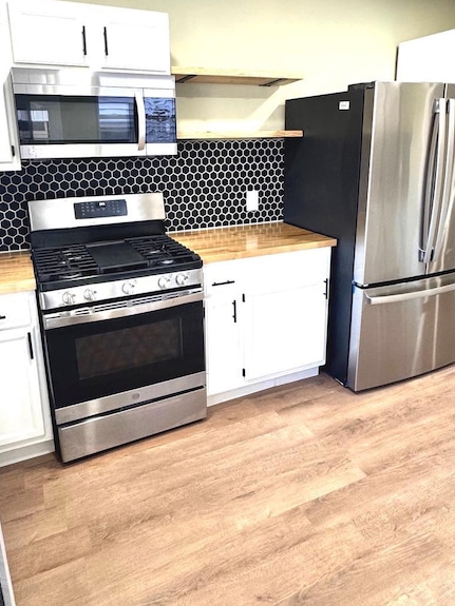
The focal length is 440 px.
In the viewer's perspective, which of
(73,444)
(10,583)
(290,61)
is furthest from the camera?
(290,61)

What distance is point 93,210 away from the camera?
95.7 inches

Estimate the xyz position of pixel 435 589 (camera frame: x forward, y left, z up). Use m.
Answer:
(1.70, -0.73, -0.99)

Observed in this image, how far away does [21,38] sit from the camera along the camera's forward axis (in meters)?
1.82

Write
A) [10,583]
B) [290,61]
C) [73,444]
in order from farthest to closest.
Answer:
1. [290,61]
2. [73,444]
3. [10,583]

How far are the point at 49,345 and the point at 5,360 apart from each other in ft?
0.73

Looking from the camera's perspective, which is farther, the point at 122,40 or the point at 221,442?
the point at 221,442

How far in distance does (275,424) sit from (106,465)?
36.1 inches

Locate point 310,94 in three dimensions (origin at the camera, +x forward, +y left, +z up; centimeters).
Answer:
(292, -58, 147)

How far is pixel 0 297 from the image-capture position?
193cm

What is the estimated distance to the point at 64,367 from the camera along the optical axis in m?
2.06

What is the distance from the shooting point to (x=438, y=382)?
2962 millimetres

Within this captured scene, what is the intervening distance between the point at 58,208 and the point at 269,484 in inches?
69.7

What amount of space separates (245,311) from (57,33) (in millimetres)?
1702

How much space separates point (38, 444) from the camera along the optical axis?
2300 millimetres

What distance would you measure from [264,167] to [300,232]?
1.79ft

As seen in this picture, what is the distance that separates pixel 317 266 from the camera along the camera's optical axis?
105 inches

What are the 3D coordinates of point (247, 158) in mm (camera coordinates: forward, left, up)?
(2887, -136, 990)

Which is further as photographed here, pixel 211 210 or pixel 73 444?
pixel 211 210

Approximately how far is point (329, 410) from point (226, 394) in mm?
611

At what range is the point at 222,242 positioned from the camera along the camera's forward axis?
2.60 m

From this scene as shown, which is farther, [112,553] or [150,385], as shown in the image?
[150,385]

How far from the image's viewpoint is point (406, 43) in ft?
9.96
